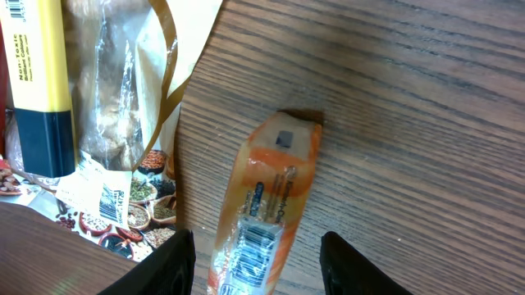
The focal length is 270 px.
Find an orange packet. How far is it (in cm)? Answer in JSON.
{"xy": [274, 167], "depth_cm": 8.4}
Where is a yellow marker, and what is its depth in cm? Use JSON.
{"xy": [29, 16], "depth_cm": 11.6}
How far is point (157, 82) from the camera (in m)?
0.133
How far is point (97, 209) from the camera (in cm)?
14.8
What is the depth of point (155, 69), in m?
0.130
